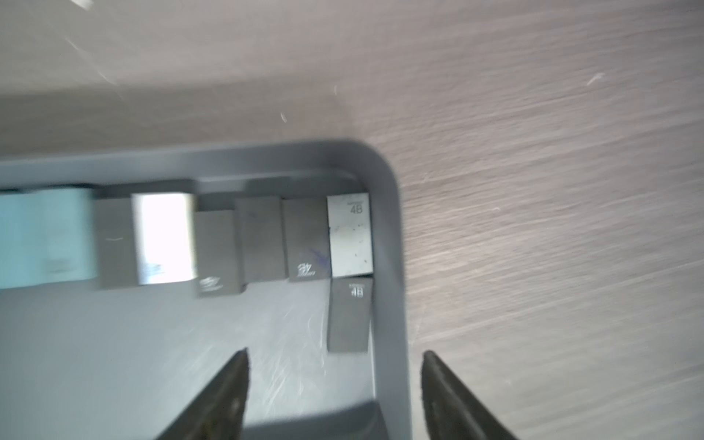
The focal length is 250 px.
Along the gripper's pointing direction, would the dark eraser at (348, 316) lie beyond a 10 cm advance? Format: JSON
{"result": false}
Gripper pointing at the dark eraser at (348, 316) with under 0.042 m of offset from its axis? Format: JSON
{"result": true}
